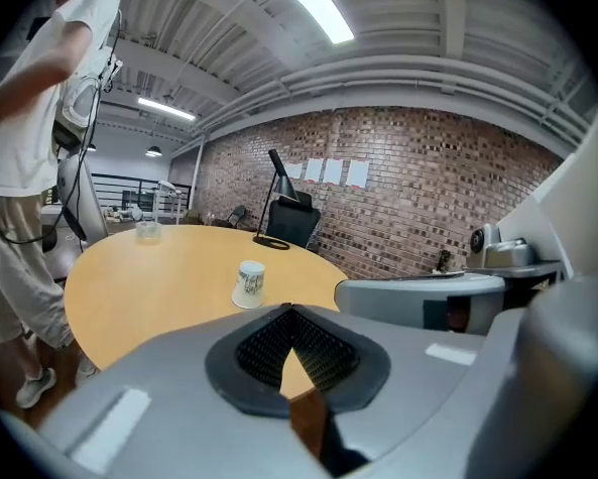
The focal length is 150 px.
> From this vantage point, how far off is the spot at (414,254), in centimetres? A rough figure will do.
It's roughly 133 centimetres from the lens.
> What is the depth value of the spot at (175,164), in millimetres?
Looks like 4301 millimetres.
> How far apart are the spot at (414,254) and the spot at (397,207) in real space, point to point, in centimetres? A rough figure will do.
They're about 51 centimetres apart.
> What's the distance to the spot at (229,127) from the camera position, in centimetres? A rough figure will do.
It's 296 centimetres away.
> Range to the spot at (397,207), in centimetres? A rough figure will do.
It's roughly 140 centimetres from the lens.
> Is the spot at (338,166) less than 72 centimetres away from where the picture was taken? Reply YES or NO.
NO
